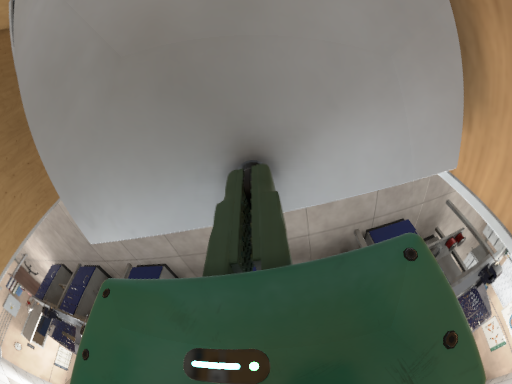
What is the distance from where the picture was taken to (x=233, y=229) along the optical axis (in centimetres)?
8.2

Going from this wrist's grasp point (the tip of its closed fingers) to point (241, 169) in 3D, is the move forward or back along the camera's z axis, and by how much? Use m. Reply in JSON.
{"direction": "back", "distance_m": 0.022}

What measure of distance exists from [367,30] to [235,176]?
0.434 ft

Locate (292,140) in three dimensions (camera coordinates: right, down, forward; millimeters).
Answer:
(24, -34, 128)

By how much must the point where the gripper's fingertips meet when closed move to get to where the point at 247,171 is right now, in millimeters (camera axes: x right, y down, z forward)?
(-2, 5, -26)

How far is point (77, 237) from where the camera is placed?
1677 millimetres

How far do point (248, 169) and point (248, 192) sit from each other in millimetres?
20

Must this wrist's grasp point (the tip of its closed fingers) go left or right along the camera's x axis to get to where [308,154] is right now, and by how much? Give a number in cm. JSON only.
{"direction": "right", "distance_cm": 3.9}

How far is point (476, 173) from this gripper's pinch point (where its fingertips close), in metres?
0.30

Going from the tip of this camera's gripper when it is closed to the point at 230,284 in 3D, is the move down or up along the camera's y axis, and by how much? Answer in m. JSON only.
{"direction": "down", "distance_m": 0.041}

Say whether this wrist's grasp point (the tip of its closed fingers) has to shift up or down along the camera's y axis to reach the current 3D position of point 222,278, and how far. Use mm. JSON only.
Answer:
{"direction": "down", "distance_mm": 40}

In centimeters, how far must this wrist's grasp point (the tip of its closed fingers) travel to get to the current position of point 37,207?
121.4

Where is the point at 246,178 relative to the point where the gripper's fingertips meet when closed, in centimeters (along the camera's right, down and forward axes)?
(-0.2, 1.0, -3.4)

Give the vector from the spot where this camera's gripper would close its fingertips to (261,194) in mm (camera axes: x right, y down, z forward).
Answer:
(6, 19, -50)

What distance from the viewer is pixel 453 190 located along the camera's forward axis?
137.2cm

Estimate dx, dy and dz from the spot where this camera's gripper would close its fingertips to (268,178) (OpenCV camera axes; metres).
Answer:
(0.010, 0.010, -0.037)

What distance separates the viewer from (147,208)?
6.15 inches

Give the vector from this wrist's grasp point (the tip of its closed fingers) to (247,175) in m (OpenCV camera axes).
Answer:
(-0.002, 0.008, -0.031)

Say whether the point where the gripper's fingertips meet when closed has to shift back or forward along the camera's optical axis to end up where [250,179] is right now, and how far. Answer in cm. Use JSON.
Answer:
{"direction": "back", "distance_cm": 3.4}

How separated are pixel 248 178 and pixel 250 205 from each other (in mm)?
15
